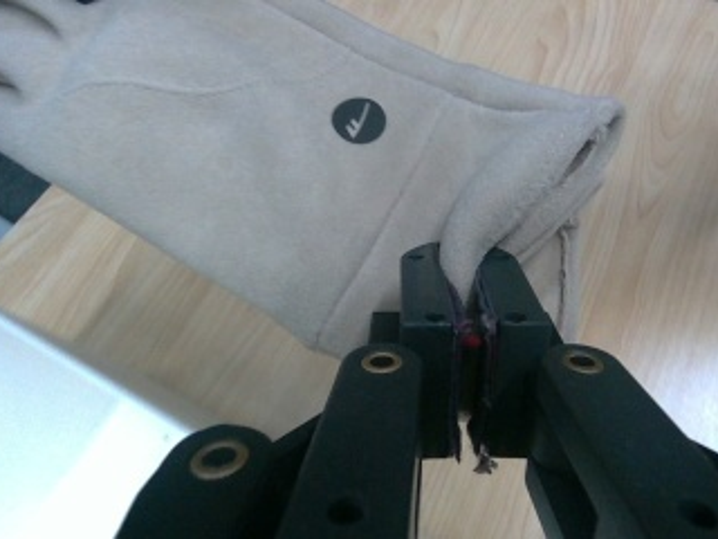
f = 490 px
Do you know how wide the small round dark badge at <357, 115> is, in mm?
17 mm.
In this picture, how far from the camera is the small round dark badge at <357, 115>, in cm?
16.5 cm.
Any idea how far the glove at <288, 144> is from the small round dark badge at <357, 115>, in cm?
2.5 cm.
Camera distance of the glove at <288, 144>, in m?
0.161 m.
